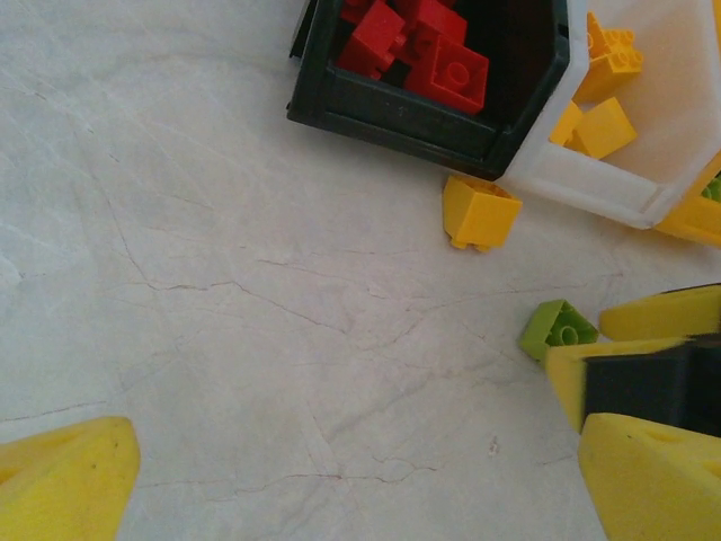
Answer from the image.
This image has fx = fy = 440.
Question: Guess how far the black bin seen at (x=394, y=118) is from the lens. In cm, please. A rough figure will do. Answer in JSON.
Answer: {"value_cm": 22}

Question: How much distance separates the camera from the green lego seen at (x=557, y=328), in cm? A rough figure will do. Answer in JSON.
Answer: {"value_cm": 25}

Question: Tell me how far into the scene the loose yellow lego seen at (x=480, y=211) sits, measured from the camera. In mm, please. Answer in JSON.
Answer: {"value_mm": 237}

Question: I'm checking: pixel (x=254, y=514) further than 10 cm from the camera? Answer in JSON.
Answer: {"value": true}

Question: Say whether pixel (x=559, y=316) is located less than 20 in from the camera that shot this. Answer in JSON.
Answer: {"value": true}

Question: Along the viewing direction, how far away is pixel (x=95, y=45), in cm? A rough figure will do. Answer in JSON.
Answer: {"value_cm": 20}

